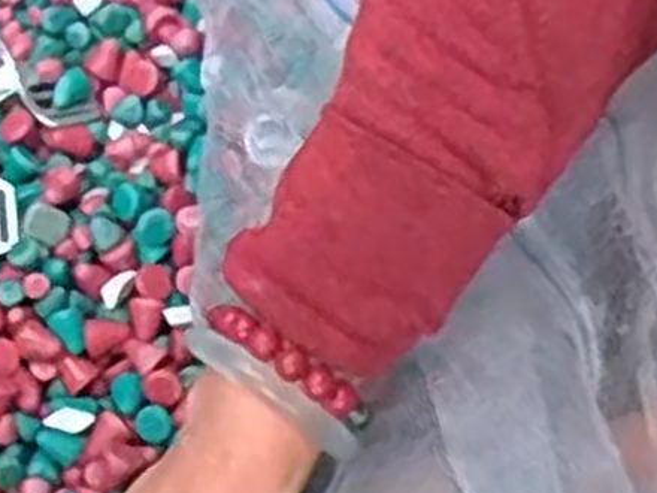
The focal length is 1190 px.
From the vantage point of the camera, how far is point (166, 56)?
19.42 inches

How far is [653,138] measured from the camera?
15.43 inches

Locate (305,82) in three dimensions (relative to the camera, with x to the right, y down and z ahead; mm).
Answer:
(-10, -64, 479)

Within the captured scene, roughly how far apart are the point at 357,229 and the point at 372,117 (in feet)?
0.102

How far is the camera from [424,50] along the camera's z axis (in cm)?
32.9

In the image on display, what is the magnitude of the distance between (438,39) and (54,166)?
198 millimetres

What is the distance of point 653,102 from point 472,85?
0.306 ft

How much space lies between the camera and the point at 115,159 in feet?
1.548

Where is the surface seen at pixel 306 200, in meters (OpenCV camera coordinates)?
(-0.007, -0.013, 0.344)

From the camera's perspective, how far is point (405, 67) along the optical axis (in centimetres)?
33.1

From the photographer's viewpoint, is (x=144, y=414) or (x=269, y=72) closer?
(x=144, y=414)

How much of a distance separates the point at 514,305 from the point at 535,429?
43 millimetres

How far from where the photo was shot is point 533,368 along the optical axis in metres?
0.369

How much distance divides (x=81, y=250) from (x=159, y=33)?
0.101 m

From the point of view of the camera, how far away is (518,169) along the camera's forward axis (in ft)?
1.105

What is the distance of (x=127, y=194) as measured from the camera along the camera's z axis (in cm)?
45.4

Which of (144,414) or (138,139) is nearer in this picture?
(144,414)

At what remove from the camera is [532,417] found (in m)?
0.363

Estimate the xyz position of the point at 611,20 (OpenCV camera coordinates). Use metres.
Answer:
(0.073, -0.059, 0.334)

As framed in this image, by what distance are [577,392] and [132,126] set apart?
0.211m
